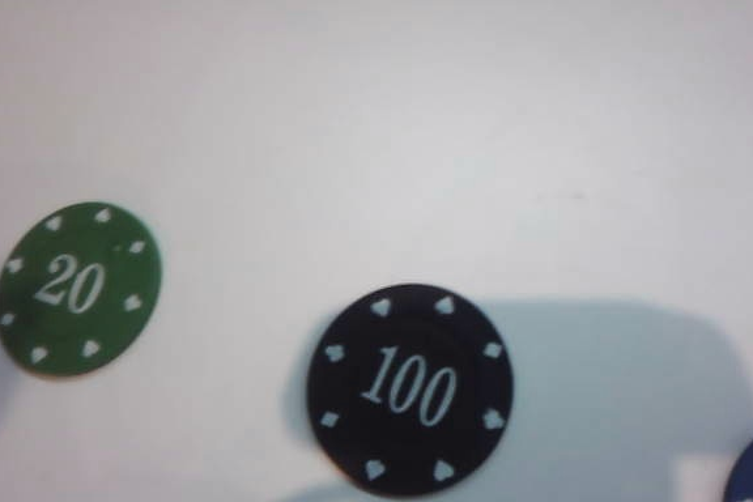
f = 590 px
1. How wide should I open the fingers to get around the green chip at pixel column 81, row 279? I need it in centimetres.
Somewhere near 3.9 cm.
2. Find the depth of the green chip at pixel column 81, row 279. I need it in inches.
I'd estimate 5.1 in.
